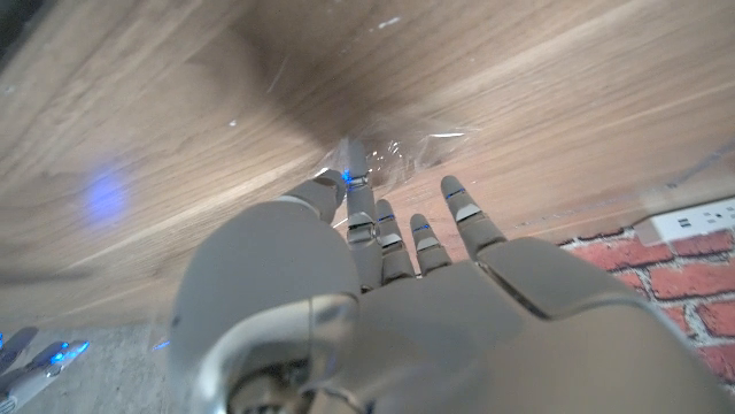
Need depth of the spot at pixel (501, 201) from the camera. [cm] 21.6
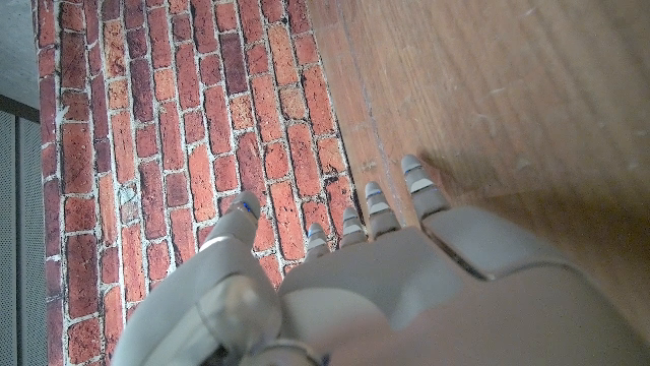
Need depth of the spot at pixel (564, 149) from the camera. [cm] 8.5
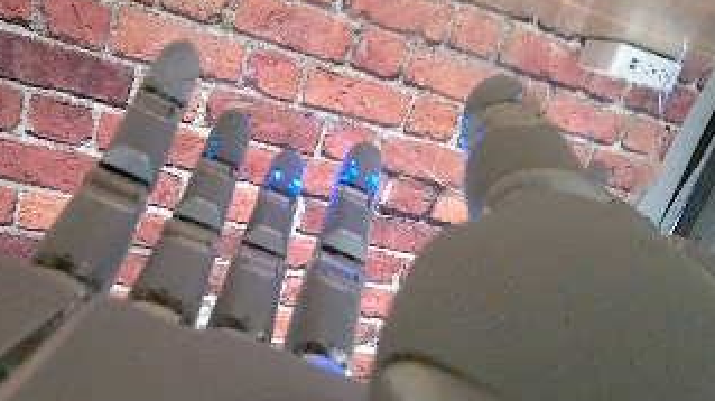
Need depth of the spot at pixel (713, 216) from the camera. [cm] 202.1
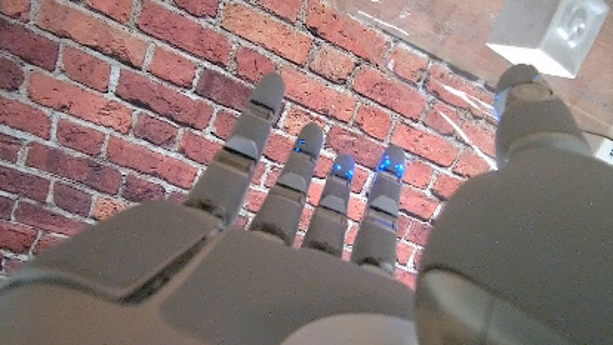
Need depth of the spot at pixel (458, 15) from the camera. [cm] 40.1
